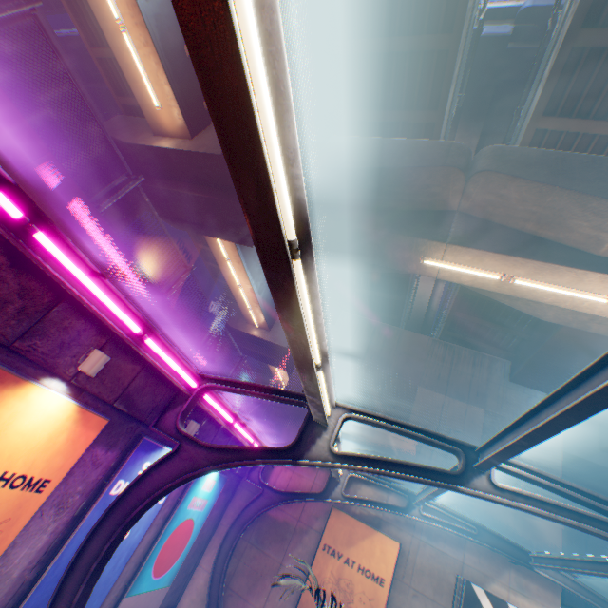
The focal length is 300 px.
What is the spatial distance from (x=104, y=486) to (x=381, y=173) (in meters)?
10.5

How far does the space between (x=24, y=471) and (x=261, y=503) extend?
29.1 ft

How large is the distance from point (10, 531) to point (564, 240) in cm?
1329

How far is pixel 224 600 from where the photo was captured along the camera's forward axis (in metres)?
11.3

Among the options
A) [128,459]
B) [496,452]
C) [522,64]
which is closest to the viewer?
[496,452]

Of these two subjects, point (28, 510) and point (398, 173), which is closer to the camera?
point (28, 510)

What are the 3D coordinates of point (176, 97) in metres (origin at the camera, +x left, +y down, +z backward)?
(4.54, -7.34, -10.80)

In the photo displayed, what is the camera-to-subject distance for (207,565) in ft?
39.3

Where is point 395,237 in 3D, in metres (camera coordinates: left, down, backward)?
(-2.82, -2.06, -9.35)

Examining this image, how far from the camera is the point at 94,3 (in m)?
9.46

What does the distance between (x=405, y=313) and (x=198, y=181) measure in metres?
13.5

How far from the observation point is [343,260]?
12.2m

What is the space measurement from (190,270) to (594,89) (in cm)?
1096

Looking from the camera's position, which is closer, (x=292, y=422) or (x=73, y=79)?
(x=73, y=79)

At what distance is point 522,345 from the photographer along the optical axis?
46.6ft

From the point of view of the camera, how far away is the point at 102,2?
9.33m

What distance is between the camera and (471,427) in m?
13.7

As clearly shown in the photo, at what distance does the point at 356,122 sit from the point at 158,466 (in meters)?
11.3

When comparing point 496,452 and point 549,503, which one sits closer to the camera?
point 496,452

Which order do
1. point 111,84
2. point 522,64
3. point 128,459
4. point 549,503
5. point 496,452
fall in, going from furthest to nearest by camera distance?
point 522,64 > point 111,84 > point 128,459 > point 549,503 > point 496,452

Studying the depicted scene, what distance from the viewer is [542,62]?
8656 millimetres

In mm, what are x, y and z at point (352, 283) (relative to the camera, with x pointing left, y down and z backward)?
(-2726, -1138, -16938)

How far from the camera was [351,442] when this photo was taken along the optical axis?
552 inches
